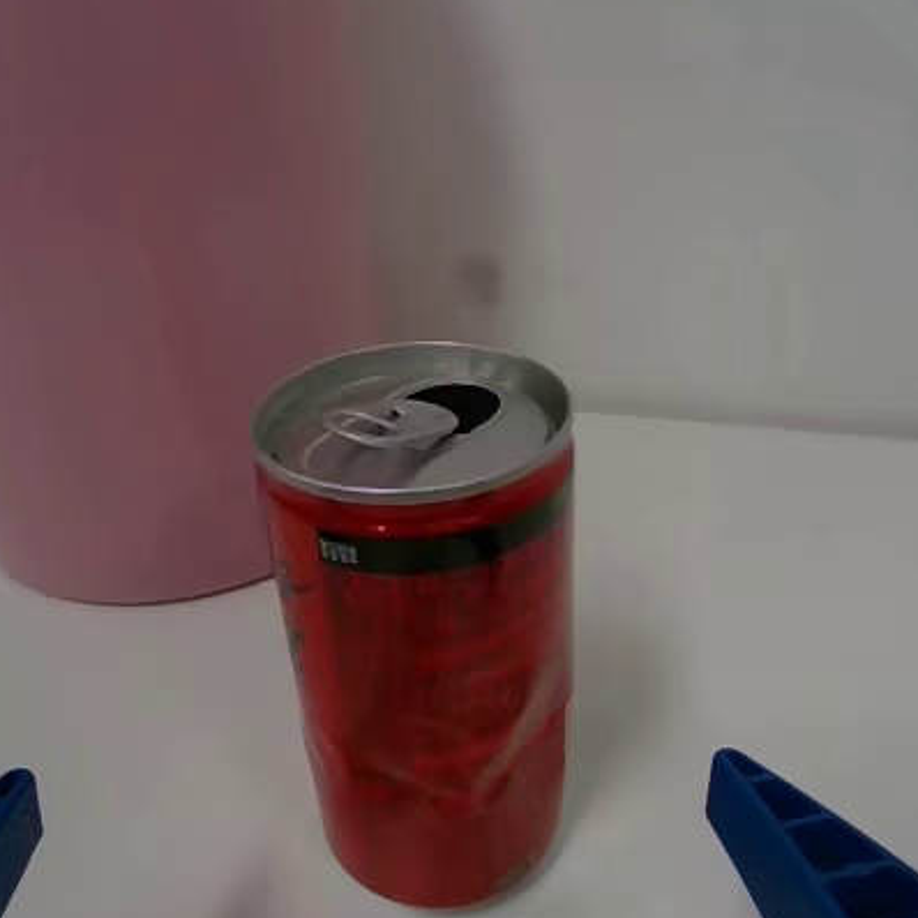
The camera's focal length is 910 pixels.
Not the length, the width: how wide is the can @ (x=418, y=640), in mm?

52

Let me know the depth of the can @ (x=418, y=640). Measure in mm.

142

